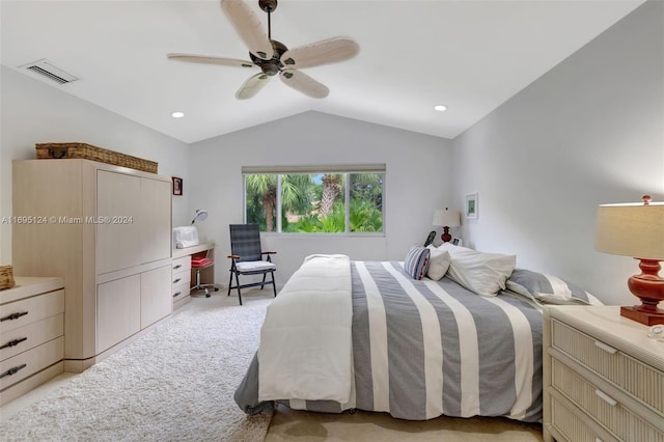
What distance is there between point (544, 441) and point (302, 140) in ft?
13.7

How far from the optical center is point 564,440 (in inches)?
54.6

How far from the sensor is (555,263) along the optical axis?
221cm

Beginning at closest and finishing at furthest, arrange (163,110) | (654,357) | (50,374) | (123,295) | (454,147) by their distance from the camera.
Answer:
(654,357)
(50,374)
(123,295)
(163,110)
(454,147)

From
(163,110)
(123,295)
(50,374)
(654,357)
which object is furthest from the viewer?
(163,110)

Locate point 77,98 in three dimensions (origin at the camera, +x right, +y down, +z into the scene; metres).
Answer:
(-2.36, -1.14, 2.81)

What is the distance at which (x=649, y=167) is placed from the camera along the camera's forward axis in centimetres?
155

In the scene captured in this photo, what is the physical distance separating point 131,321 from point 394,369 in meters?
2.43

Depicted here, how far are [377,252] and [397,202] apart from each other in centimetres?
81

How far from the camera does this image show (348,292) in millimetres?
1907

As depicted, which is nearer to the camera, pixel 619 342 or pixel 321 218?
pixel 619 342

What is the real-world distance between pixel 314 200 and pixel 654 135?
12.3 feet

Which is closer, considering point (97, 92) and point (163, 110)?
point (97, 92)

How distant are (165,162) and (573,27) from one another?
441 cm

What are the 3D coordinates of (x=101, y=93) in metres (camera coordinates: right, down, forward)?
(-2.17, -1.19, 2.85)

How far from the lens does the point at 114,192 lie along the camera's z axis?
8.39 ft

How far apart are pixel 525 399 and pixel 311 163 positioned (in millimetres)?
3772

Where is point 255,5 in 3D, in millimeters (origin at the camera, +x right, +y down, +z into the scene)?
(-514, -1450, 2043)

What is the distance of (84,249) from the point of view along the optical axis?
2.27 meters

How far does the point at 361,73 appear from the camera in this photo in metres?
2.94

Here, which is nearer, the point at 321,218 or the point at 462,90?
the point at 462,90

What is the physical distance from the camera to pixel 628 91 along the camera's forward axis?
166 cm

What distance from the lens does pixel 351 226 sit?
15.5 feet
